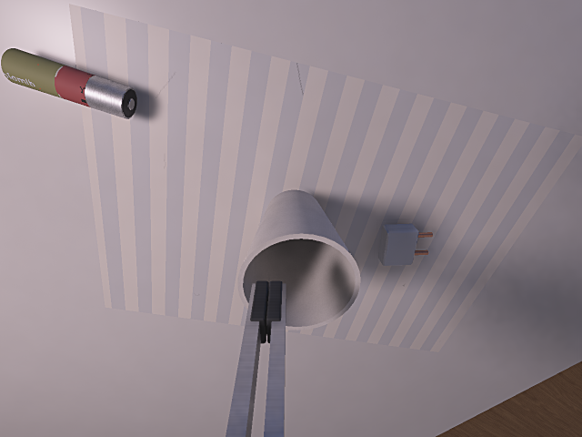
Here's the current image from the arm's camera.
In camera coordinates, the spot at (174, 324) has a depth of 0.29 m.
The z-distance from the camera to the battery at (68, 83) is 0.17 m.
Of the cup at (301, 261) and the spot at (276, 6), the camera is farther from the cup at (301, 261).
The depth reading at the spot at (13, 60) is 0.16 m.
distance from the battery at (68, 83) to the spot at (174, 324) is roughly 0.24 m
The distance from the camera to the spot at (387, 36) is 0.18 m.
